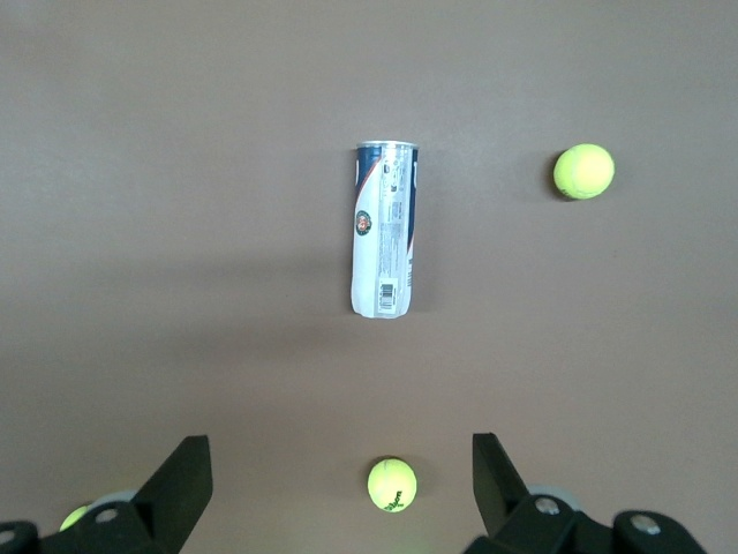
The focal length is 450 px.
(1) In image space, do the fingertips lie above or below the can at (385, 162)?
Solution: Below.
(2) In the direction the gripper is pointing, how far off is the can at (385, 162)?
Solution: 36.7 centimeters.
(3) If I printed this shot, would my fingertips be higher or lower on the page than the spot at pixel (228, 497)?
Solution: Higher.
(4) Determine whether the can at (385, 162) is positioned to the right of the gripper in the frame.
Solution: Yep.
